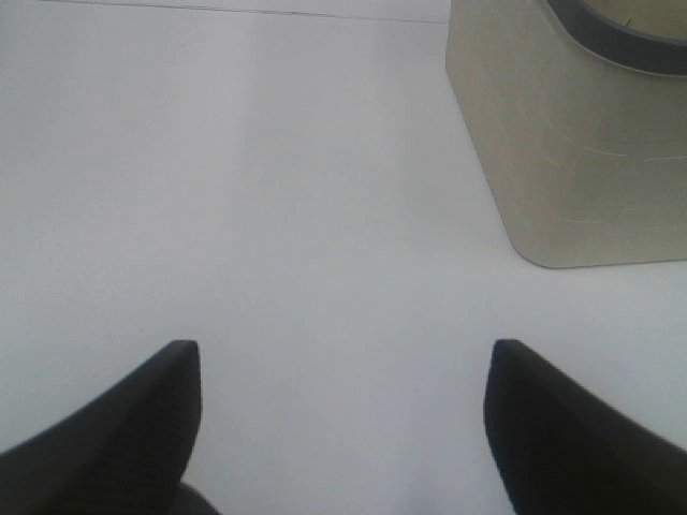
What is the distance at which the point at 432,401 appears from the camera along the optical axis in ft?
1.20

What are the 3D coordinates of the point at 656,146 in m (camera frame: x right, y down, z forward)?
(0.187, -0.055, 0.324)

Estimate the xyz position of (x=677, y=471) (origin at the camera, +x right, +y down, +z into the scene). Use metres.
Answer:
(0.043, 0.030, 0.070)

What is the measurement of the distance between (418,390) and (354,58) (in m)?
0.40

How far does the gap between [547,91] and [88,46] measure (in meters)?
0.54

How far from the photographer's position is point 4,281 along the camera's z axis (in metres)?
0.43

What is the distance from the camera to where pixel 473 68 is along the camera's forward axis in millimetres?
487

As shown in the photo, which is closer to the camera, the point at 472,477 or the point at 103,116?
the point at 472,477

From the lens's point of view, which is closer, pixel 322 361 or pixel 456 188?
pixel 322 361

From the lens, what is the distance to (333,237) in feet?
1.49

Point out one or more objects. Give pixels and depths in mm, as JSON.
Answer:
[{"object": "beige box", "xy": [558, 141], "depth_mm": 340}]

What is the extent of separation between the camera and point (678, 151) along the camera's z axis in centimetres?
32.9

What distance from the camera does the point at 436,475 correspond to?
334mm

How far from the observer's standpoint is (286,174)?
1.647ft

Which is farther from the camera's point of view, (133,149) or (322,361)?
(133,149)

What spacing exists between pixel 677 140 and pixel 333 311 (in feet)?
0.82

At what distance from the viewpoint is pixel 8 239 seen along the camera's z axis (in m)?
0.45

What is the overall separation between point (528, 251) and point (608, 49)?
187mm
